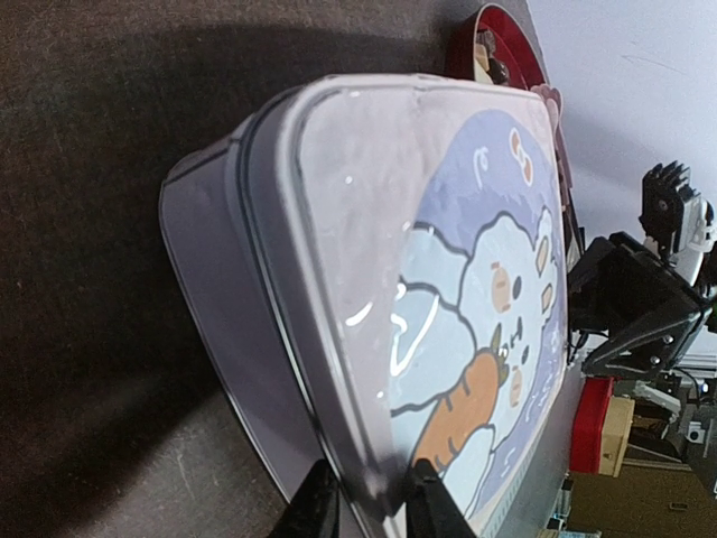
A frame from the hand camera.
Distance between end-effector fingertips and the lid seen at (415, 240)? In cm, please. ~6.3 cm
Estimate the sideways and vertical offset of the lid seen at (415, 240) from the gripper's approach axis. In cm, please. 0.9 cm right, then 6.0 cm up
